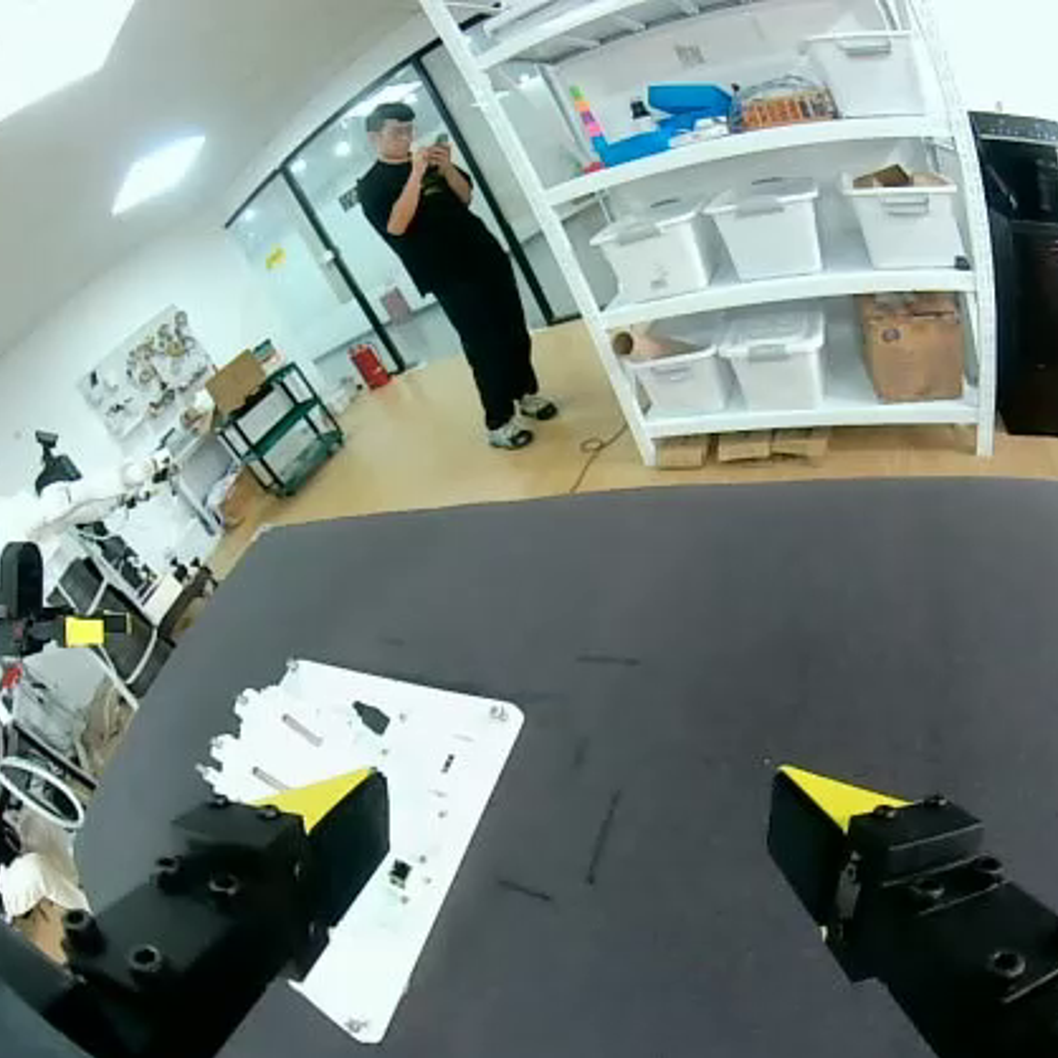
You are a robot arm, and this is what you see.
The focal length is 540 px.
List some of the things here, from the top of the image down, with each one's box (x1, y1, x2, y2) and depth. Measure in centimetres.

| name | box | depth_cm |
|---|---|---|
| white storage bin | [843, 172, 964, 268] | 85.0 |
| white storage bin | [704, 177, 823, 281] | 101.7 |
| white storage bin | [590, 197, 714, 304] | 115.6 |
| white metal shelf | [602, 246, 977, 329] | 102.8 |
| cardboard box | [858, 291, 964, 402] | 109.9 |
| white storage bin | [721, 309, 825, 410] | 126.5 |
| white storage bin | [625, 324, 731, 418] | 145.0 |
| red fire extinguisher | [349, 344, 392, 390] | 328.8 |
| cardboard box | [205, 352, 266, 425] | 257.1 |
| white metal shelf | [643, 359, 980, 438] | 130.6 |
| cardboard box | [772, 428, 830, 461] | 141.5 |
| cardboard box | [716, 430, 772, 463] | 154.6 |
| cardboard box | [656, 435, 711, 471] | 163.5 |
| white plastic board | [202, 661, 524, 1043] | 34.8 |

